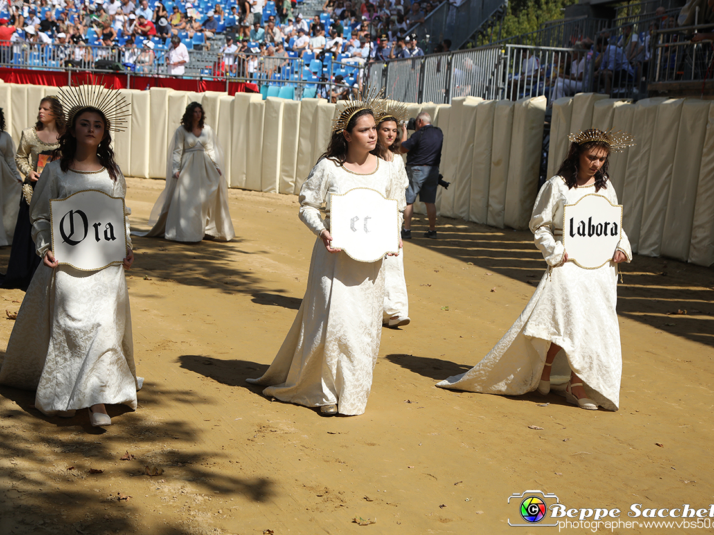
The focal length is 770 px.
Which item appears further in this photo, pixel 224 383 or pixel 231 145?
pixel 231 145

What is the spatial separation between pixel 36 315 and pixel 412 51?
20264 mm

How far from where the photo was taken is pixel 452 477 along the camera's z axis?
4.49 m

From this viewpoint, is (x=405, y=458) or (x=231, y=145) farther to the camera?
(x=231, y=145)

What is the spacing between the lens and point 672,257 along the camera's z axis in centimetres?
1258

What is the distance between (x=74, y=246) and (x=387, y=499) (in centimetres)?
251

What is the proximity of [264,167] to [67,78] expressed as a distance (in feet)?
22.0

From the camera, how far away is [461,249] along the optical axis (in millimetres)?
13642

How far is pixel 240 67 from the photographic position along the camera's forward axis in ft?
73.7

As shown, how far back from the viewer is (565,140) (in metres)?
14.7

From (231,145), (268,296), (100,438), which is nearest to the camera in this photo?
(100,438)

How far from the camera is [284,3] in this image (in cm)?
2848

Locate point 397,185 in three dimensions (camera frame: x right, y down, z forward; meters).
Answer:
(0.32, -0.66, 6.13)

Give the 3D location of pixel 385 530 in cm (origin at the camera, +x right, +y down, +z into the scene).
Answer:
(14, 131, 382)

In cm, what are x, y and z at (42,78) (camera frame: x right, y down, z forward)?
(-901, -544, 2182)

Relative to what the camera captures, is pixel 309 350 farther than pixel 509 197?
No

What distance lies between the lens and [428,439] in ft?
16.6

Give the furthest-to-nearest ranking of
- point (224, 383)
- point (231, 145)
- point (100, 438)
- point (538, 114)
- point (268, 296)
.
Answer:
point (231, 145) > point (538, 114) > point (268, 296) > point (224, 383) > point (100, 438)

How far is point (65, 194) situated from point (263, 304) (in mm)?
4053

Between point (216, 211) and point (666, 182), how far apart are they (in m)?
7.39

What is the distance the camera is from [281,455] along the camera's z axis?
4.63m

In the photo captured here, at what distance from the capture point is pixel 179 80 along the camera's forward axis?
71.3 ft

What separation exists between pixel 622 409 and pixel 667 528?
6.41 feet
